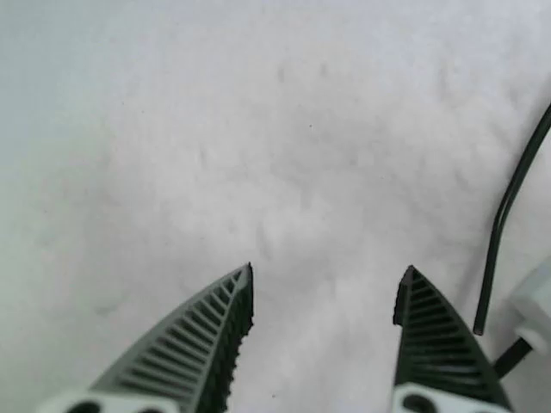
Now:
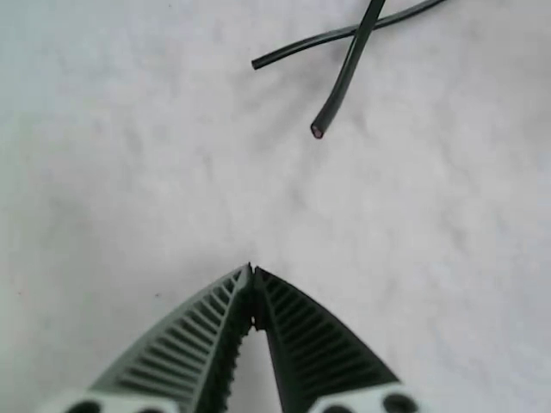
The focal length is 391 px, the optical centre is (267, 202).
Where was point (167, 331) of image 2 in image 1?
on the gripper
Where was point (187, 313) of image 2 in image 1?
on the gripper
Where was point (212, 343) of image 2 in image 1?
on the gripper
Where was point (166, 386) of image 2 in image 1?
on the gripper
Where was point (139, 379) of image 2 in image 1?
on the gripper
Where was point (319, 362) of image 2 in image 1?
on the gripper
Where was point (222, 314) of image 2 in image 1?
on the gripper
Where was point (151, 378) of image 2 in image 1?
on the gripper
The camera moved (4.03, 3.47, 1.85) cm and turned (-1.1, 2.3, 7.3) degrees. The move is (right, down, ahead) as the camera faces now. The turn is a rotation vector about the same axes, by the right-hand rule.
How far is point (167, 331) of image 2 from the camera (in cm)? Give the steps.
Match in image 1: it moves with the camera, so can't triangulate
Depth ≈ 9.7 cm
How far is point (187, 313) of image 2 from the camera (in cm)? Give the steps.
Match in image 1: it moves with the camera, so can't triangulate
Depth ≈ 10.3 cm
